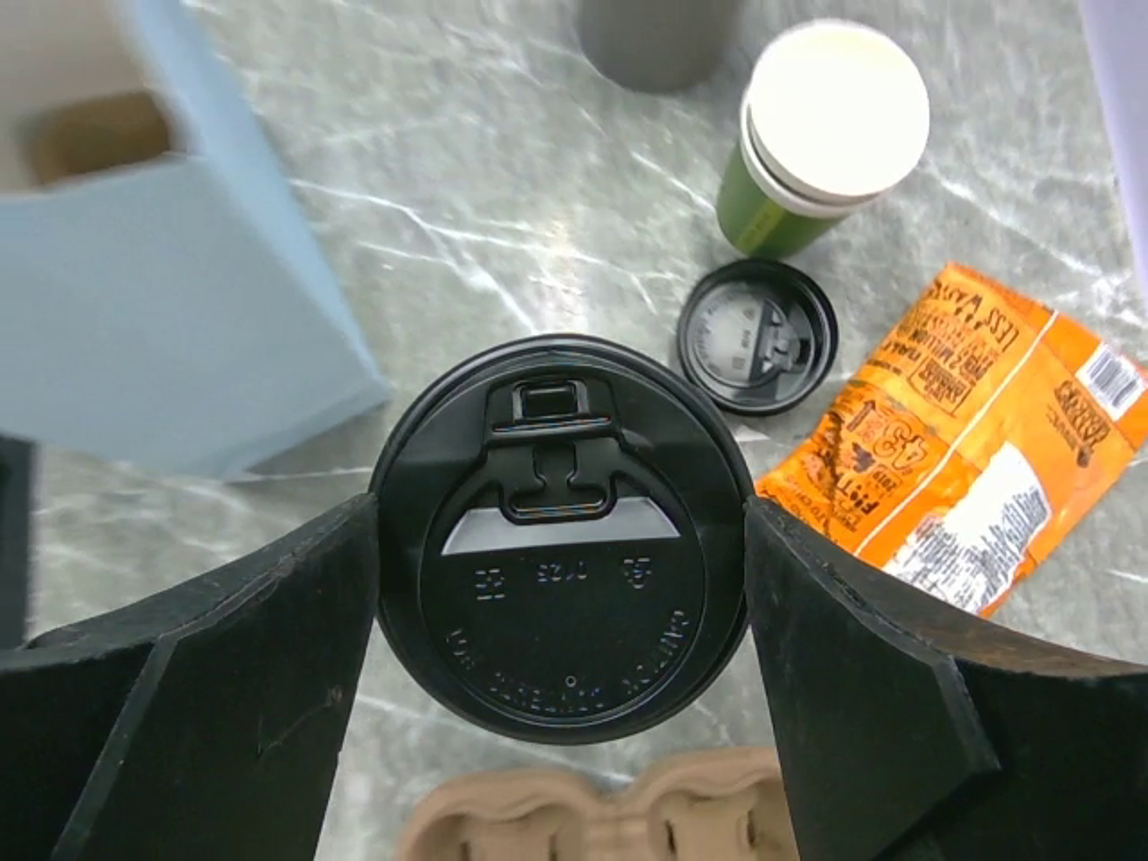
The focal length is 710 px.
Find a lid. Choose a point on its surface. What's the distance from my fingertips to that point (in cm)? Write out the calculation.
Where the fingertips would meet: pixel (562, 514), depth ≈ 14.9 cm
Lid: pixel (560, 485), depth ≈ 14.6 cm
Forward = object depth − fingertip depth = 14.6 − 14.9 = -0.3 cm
Right of the fingertips ≈ 0.0 cm
Down from the fingertips ≈ -0.6 cm
Straight-line distance = √(forward² + right² + down²) = √((-0.3)² + 0.0² + (-0.6)²) = 0.7 cm
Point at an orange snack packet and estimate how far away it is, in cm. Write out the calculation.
Pixel: (991, 420)
Edges: (869, 360), (1066, 532)
Apparent size = √((1066 − 869)² + (532 − 360)²) = 262 px
Physical size ≈ 15.9 cm
Depth = focal length × physical size ÷ apparent size = 710 × 15.9 ÷ 262 = 43.1 cm
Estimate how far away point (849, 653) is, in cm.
8.7
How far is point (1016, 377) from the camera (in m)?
0.414
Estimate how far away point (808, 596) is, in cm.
10.3
